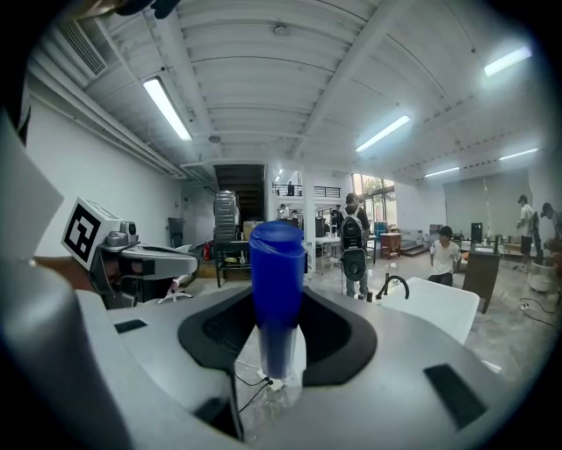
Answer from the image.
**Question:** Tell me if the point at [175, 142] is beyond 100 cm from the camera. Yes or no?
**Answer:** Yes.

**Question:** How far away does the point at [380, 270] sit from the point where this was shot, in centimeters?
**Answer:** 265.8

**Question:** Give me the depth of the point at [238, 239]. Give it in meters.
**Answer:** 3.193

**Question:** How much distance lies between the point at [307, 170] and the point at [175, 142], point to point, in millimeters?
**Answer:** 3068

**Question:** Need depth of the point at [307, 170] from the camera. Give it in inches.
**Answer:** 121.8

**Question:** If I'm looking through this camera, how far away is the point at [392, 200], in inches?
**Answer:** 174.5

